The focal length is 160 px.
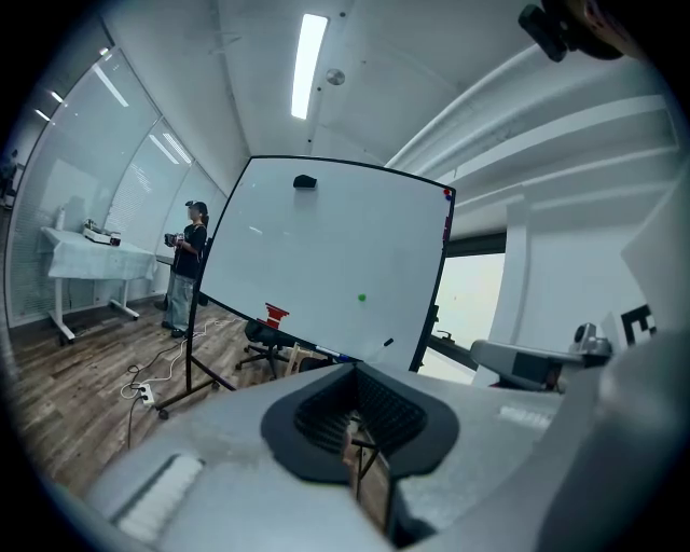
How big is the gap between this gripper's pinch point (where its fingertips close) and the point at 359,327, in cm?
57.5

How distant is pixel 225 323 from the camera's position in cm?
224.9

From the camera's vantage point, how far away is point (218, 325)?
83.17 inches

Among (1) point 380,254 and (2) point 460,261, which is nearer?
(1) point 380,254

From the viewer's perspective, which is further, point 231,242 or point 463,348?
point 463,348

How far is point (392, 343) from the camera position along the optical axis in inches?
25.31

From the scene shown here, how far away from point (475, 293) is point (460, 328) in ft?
0.924

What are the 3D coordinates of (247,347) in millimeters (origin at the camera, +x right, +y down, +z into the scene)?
(-1295, 889, 1791)

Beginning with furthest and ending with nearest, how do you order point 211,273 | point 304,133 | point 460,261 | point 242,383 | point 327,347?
point 304,133, point 242,383, point 460,261, point 211,273, point 327,347

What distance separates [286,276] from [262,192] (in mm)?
506

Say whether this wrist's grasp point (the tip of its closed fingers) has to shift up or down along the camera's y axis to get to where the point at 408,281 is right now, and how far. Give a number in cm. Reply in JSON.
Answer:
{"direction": "up", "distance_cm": 3.8}

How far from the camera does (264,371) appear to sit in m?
1.571

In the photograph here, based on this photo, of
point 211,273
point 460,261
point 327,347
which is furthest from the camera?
point 460,261

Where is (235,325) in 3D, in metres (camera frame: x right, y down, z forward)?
(-1.892, 0.783, 2.346)

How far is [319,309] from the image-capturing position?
0.686 m

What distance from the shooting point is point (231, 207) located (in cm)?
79.0

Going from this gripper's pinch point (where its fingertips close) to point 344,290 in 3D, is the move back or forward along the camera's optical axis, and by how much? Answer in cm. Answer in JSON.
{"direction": "forward", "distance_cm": 57.2}

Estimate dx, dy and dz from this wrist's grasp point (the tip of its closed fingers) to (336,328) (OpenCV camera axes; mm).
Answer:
(-59, 159, 562)

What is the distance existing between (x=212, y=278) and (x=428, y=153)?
1.437 m

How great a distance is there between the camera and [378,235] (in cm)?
68.7

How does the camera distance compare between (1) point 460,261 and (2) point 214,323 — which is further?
(2) point 214,323

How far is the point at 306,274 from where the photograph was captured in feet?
2.313

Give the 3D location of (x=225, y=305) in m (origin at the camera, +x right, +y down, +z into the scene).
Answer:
(-0.654, 0.146, 0.740)

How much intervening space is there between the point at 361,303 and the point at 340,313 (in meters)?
0.100

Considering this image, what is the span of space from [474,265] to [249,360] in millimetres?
2250

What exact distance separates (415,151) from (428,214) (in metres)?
0.474

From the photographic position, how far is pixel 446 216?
664 millimetres
